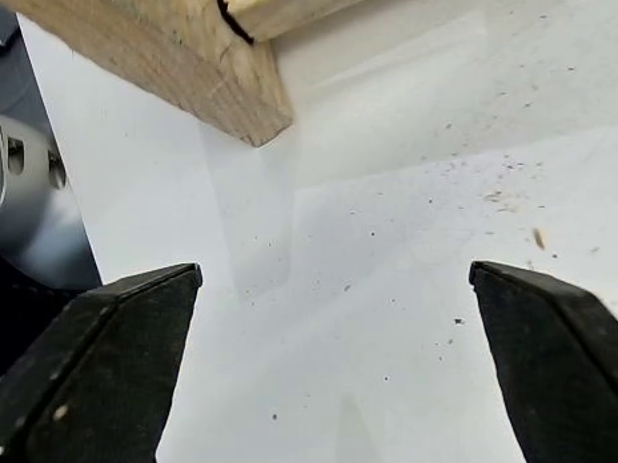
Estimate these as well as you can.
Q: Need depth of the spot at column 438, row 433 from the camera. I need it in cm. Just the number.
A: 12.9
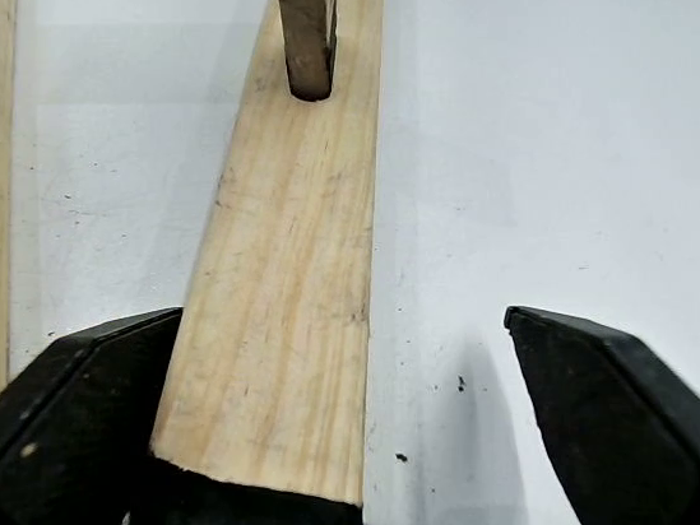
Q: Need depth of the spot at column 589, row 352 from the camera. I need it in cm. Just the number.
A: 6.6
